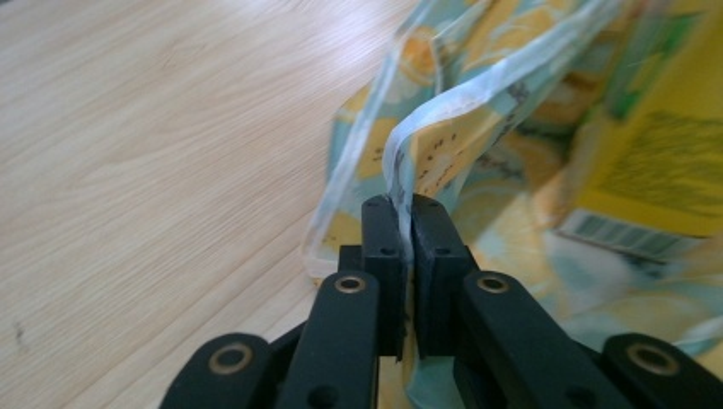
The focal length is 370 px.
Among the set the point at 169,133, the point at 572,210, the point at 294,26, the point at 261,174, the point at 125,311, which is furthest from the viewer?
the point at 294,26

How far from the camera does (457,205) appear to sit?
16.3 cm

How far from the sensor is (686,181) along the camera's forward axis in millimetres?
103

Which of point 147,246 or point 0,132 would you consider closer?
point 147,246

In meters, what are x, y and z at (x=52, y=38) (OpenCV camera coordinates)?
(-0.227, -0.122, 0.270)

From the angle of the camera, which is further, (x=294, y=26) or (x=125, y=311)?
(x=294, y=26)

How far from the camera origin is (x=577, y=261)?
0.472ft

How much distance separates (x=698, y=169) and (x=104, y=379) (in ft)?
0.69

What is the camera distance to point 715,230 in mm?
114

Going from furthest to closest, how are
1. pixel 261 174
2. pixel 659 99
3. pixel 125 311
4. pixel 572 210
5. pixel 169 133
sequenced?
pixel 169 133
pixel 261 174
pixel 125 311
pixel 572 210
pixel 659 99

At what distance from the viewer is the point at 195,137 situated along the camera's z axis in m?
0.20

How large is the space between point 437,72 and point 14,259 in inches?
8.40

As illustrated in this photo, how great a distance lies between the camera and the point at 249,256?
162 mm

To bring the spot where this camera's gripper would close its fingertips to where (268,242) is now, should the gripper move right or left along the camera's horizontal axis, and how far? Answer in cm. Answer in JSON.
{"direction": "left", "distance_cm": 5.1}

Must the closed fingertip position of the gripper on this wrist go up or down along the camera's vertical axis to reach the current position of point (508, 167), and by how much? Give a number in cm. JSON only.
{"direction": "up", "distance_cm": 2.4}

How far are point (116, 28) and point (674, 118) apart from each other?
0.33m

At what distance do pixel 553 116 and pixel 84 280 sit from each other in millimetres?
222

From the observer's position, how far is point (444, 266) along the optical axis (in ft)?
0.25

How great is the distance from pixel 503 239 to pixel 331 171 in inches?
3.25

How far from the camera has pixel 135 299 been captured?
15.8 centimetres

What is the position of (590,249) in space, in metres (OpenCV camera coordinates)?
(0.090, 0.018, 0.145)

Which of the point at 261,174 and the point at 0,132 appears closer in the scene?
the point at 261,174

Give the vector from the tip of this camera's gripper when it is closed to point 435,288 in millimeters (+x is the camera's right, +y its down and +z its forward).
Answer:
(6, 10, -37)

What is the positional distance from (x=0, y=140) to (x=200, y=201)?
146mm

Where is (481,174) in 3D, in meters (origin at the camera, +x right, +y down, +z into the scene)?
(0.055, -0.014, 0.169)

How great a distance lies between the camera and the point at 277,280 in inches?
6.11

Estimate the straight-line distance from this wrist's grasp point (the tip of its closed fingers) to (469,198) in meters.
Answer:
0.06
